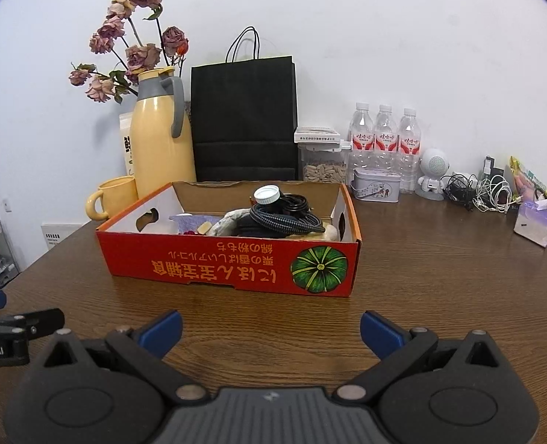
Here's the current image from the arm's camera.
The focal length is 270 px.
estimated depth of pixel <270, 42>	62 centimeters
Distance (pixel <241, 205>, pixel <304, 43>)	47 centimeters
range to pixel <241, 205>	51 centimeters
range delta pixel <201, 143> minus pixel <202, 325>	39 centimeters
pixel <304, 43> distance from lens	61 centimeters
